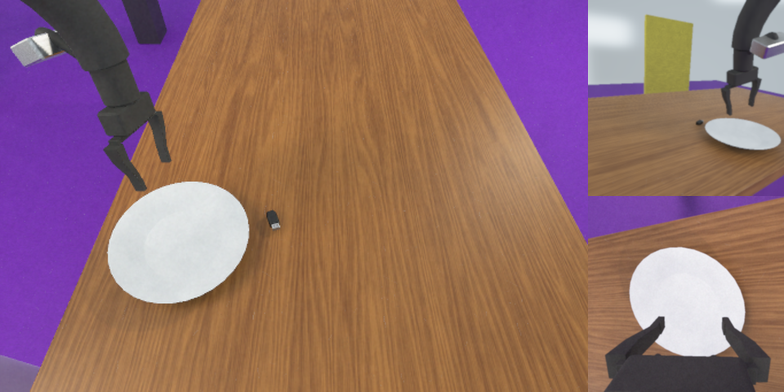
Query: What distance separates the plate near <686, 300> from the camera?
Result: 28.2 cm
Query: Give the depth of the spot at <588, 357> relative to the camera.
Result: 48.4 cm
Query: the depth at the spot at <722, 207>?
Result: 76.9 cm
